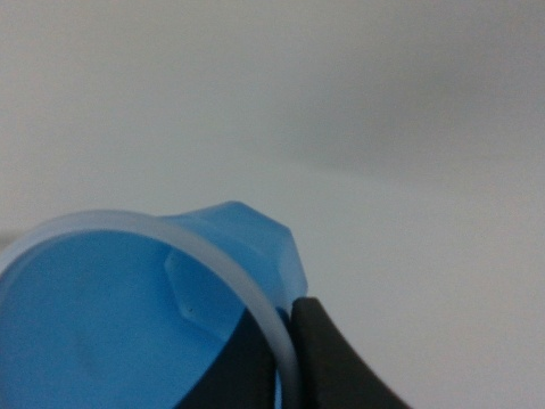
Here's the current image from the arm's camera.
Operator: Let me know the depth of the point at (x=143, y=201).
[1] 0.244 m
[2] 0.478 m
Robot: 1
Operator: Tell me the distance between the cup located at (x=118, y=330) and the point at (x=337, y=222).
[1] 0.242 m
[2] 0.055 m
[3] 0.115 m
[4] 0.026 m
Robot: 3
Operator: Depth to the cup located at (x=118, y=330), please.
[1] 0.158 m
[2] 0.232 m
Robot: 1
Operator: What is the distance between the camera and the point at (x=44, y=51)?
[1] 0.508 m
[2] 0.244 m
[3] 1.060 m
Robot: 2
Operator: Can you tell how far the point at (x=339, y=196) is from the camera?
[1] 0.236 m
[2] 0.100 m
[3] 0.154 m
[4] 0.363 m
Robot: 1
Operator: Checking: how far is the point at (x=254, y=160) from my camera right now?
[1] 0.115 m
[2] 0.239 m
Robot: 2
